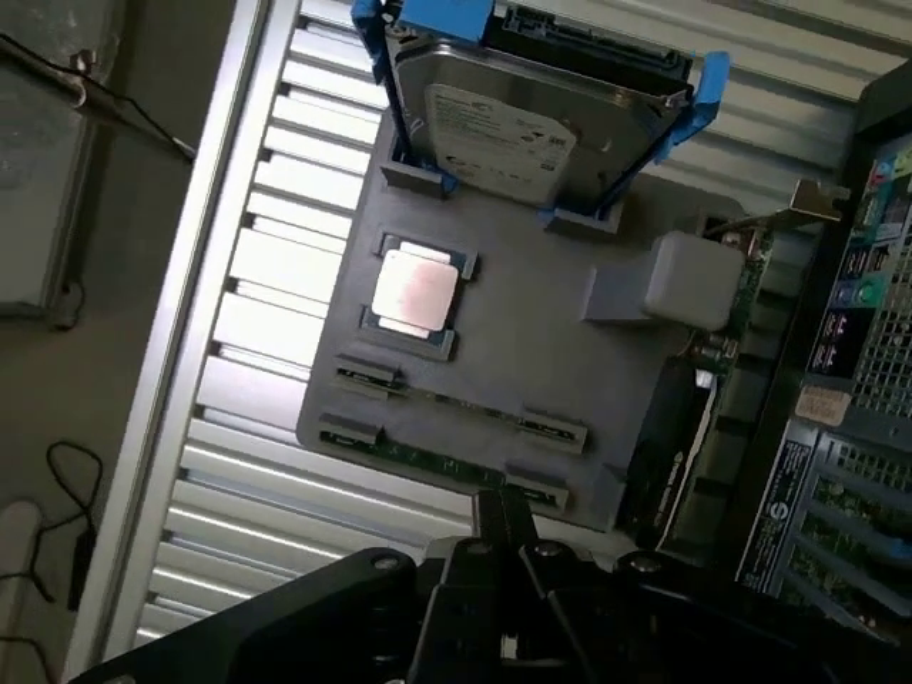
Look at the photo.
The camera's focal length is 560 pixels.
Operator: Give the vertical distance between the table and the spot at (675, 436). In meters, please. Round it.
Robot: 0.08
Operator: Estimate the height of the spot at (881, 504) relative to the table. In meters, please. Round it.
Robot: 0.08
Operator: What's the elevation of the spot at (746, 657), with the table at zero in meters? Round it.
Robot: 0.25
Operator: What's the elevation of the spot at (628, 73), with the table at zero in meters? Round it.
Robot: 0.16
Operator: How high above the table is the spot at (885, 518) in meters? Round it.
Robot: 0.08
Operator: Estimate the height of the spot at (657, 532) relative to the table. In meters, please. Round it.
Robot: 0.08
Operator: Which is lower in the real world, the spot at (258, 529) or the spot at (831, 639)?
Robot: spot at (258, 529)
